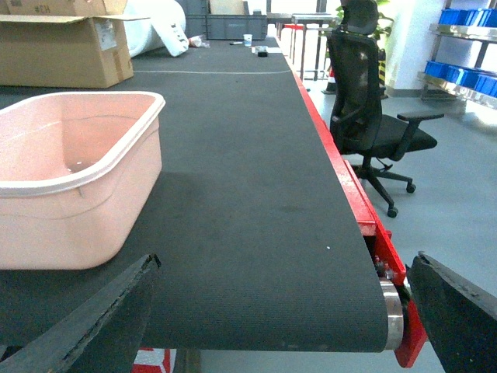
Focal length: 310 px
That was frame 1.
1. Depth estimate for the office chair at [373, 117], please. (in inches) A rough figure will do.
65 inches
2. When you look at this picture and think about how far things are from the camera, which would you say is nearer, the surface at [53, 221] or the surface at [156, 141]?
the surface at [53, 221]
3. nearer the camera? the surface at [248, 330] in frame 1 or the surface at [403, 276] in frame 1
the surface at [248, 330] in frame 1
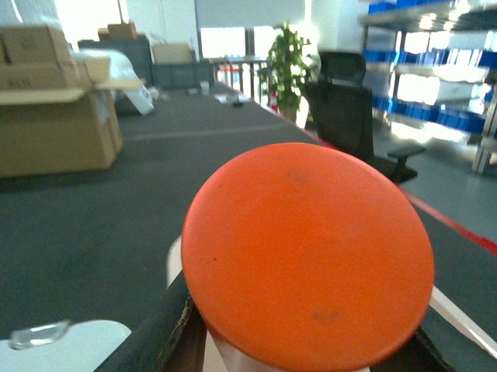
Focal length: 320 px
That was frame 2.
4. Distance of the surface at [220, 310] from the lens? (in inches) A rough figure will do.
2 inches
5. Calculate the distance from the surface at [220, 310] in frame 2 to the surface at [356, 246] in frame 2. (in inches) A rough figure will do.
1 inch
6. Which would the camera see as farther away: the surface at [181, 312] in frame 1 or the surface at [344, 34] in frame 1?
the surface at [344, 34] in frame 1
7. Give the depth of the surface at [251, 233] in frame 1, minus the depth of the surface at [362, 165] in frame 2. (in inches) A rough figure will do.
15 inches
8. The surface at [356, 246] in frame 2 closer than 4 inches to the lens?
yes
